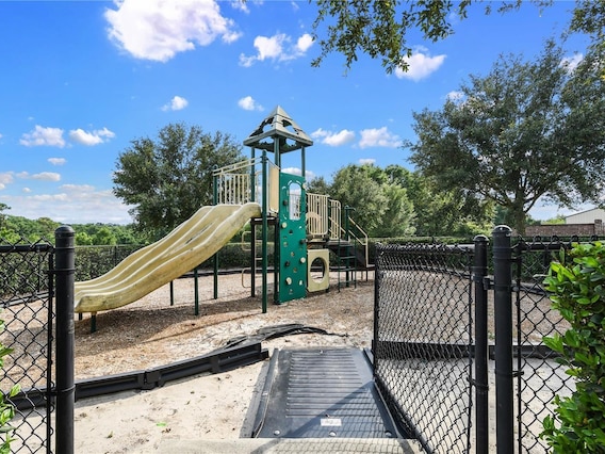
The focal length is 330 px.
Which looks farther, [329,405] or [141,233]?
[141,233]

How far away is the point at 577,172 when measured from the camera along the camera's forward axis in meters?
10.7

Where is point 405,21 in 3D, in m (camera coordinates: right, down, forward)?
(1.42, -2.84, 4.59)

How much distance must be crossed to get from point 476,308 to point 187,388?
2.75 meters

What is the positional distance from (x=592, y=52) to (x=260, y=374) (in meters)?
10.9

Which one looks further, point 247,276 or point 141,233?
point 141,233

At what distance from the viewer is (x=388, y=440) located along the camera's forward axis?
2.02m

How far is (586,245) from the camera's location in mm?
1080

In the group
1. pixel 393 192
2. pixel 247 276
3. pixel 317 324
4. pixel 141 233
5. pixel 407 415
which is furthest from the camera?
pixel 393 192

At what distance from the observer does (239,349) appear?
368 centimetres

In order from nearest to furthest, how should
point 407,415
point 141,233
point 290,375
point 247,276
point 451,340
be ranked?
point 407,415 → point 290,375 → point 451,340 → point 247,276 → point 141,233

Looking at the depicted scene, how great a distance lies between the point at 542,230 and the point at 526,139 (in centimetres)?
1203

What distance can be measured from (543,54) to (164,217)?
1653 centimetres

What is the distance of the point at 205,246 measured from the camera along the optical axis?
566 cm

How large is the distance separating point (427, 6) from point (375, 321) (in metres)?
4.19

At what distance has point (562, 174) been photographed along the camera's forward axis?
11.0 metres

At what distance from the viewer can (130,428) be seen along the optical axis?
243 cm

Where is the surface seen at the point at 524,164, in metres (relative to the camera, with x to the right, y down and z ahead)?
(7.17, -2.01, 10.83)

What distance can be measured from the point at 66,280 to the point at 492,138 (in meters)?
13.0

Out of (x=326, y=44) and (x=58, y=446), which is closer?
(x=58, y=446)

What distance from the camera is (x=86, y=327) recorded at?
18.0 ft

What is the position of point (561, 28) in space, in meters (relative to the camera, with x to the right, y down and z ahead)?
(6.78, -5.20, 8.79)

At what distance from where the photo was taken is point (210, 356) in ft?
11.4
